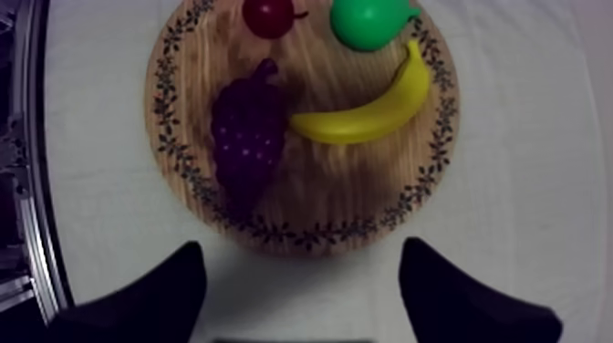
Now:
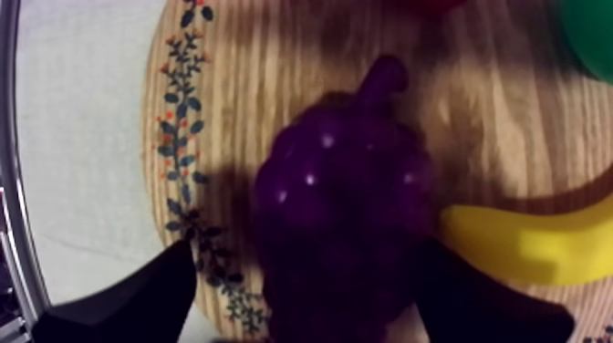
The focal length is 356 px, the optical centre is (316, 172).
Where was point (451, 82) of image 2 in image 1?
[286, 66]
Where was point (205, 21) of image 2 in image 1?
[175, 51]
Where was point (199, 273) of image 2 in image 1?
[175, 173]
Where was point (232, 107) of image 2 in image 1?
[190, 88]
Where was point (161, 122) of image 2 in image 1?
[156, 98]
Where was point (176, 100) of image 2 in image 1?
[163, 87]
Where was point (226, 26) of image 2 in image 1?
[185, 53]
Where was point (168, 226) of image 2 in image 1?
[159, 149]
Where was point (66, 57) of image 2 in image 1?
[89, 74]
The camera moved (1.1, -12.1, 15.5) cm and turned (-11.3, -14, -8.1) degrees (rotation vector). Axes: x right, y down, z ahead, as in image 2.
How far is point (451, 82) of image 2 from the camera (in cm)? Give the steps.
Same point in image 1: (286, 66)
Lens distortion: too large to triangulate
Estimated depth ≈ 13.6 cm
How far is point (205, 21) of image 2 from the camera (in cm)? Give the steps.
Same point in image 1: (175, 51)
Lens distortion: too large to triangulate
Estimated depth ≈ 14.0 cm
